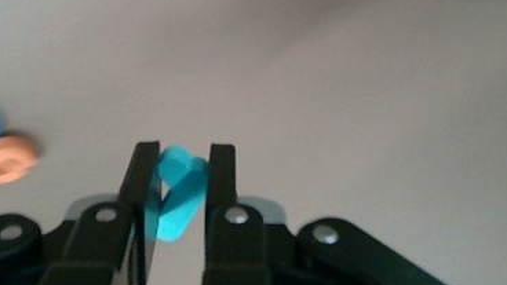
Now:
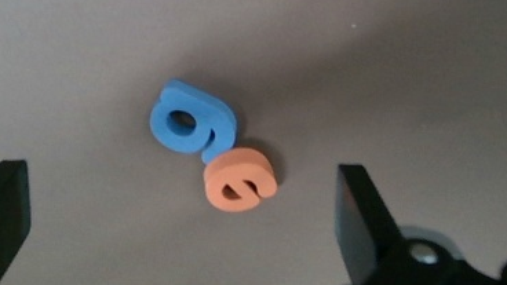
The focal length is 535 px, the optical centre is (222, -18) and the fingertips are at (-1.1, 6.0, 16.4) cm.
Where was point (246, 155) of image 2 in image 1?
[7, 142]
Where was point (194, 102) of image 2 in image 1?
out of view
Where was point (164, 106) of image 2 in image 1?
out of view
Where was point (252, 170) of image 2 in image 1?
[14, 151]
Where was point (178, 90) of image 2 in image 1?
out of view
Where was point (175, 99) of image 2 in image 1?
out of view
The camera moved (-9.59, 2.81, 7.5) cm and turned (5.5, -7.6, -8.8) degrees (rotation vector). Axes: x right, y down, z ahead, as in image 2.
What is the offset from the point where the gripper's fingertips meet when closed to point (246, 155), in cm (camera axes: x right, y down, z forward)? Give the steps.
In image 1: (7, 142)
Lens distortion: small
With the camera's turn undone = (7, 142) rotated by (-5.5, 7.6, 8.8) degrees = (55, 161)
Parallax in x = 55 - 246 = -191 px
Pixels from centre = 55 - 222 = -167 px
Depth = (focal length · move right - pixels from centre · move ahead) / parallax = (535 · (-9.59) - (-167) · 7.5) / (-191) = (-5130.65 - (-1252.5)) / (-191) = -3878.15 / (-191) = 20.3 cm
Right of the camera = (x - centre x) · depth / focal length = (246 - 222) · 20.3 / 535 = 0.9 cm
Down from the camera = (y - centre y) · depth / focal length = (155 - (-18)) · 20.3 / 535 = 6.6 cm
Offset = (right, down, depth) - fingertips = (0.9, 6.6, 20.3) - (-1.1, 6.0, 16.4) = (2.0, 0.6, 3.9) cm
Between the fingers? no
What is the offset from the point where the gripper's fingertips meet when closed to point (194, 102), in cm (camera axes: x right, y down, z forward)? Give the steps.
In image 1: out of view, so can't triangulate
Estimated depth ≈ 19.6 cm
Right of the camera = (x - centre x) · depth / focal length = (194 - 222) · 19.6 / 535 = -1.0 cm
Down from the camera = (y - centre y) · depth / focal length = (102 - (-18)) · 19.6 / 535 = 4.4 cm
Offset = (right, down, depth) - fingertips = (-1.0, 4.4, 19.6) - (-1.1, 6.0, 16.4) = (0.1, -1.6, 3.2) cm
Between the fingers? no
